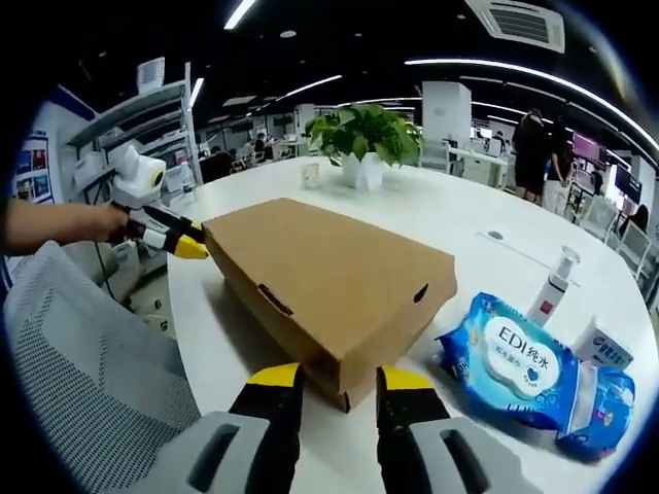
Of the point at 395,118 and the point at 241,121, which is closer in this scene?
the point at 395,118

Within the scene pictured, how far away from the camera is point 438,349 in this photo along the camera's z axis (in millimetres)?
207

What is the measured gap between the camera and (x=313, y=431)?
146mm

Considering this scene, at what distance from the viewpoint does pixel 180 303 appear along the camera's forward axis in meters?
0.284

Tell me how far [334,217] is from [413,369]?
18.5 centimetres

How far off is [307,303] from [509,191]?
10.581 feet

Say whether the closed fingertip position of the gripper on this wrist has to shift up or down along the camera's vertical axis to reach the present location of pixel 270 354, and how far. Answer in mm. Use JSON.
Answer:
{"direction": "down", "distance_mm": 43}

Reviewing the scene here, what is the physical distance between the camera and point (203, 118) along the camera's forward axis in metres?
4.427

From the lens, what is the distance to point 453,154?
106.87 inches

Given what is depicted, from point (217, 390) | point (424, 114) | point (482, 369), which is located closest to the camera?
point (482, 369)

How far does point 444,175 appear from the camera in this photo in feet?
3.073

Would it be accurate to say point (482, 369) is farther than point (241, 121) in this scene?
No

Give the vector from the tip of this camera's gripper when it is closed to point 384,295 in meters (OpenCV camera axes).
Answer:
(0.017, -0.036, 0.007)

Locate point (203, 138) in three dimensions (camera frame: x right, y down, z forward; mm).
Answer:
(-4043, -3773, 4732)

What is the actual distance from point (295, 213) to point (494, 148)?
5.606m

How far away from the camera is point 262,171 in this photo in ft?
4.084

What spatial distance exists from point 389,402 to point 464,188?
2.987 ft

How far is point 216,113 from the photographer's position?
455.9 cm

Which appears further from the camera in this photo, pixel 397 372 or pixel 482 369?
pixel 482 369

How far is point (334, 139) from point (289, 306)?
62.0 cm

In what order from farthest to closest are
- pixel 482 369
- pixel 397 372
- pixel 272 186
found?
1. pixel 272 186
2. pixel 482 369
3. pixel 397 372

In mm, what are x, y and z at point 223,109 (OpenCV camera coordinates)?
(-3444, -4651, 4585)

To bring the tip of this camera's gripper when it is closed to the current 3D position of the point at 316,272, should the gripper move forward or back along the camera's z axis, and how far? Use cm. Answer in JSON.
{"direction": "forward", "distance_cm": 3.1}

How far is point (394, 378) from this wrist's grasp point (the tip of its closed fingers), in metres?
0.040

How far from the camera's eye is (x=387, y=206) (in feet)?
1.817

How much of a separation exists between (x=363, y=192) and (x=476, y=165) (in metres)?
2.703

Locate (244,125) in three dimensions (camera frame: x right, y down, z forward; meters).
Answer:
(-2.882, -4.266, 5.167)
